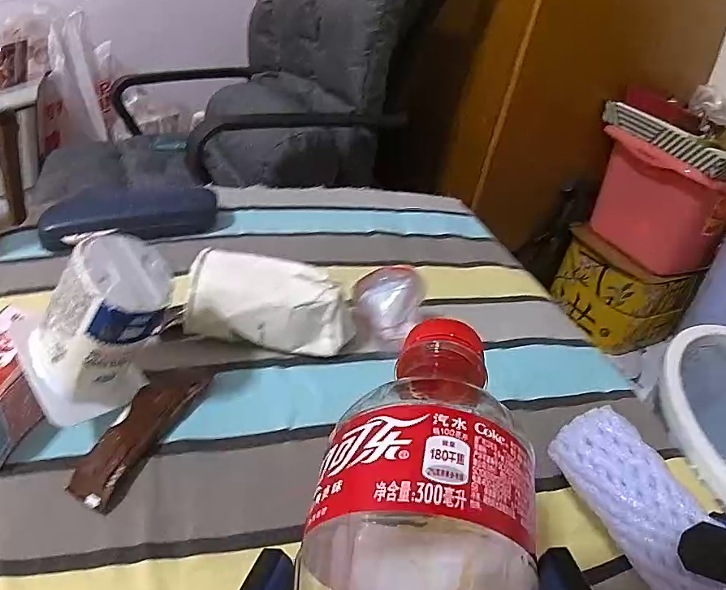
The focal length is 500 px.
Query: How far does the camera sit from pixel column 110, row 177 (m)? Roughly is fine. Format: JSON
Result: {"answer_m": 0.61}
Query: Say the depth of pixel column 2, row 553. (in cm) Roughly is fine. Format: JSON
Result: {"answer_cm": 14}
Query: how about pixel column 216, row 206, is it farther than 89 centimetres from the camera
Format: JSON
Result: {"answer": false}
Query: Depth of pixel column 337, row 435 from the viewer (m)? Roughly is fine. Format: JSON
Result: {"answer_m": 0.13}
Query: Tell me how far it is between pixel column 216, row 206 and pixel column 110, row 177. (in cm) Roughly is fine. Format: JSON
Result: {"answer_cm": 33}
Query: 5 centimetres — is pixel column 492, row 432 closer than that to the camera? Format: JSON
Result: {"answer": false}
